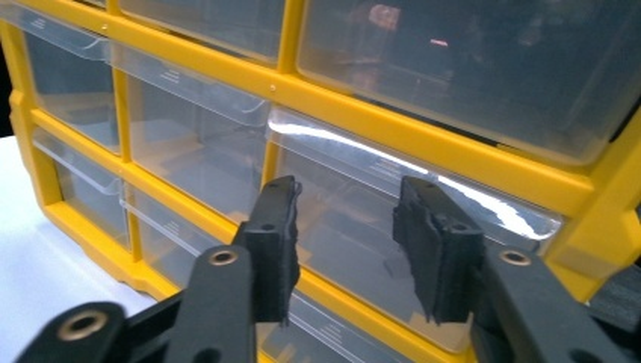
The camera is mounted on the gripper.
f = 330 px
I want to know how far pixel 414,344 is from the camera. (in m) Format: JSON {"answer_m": 0.150}
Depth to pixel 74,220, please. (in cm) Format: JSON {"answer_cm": 30.2}
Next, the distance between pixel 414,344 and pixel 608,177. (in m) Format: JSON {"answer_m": 0.102}
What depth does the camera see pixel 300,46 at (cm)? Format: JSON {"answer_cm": 13.6}
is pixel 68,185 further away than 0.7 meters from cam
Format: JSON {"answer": false}
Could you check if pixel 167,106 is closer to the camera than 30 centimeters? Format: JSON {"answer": true}
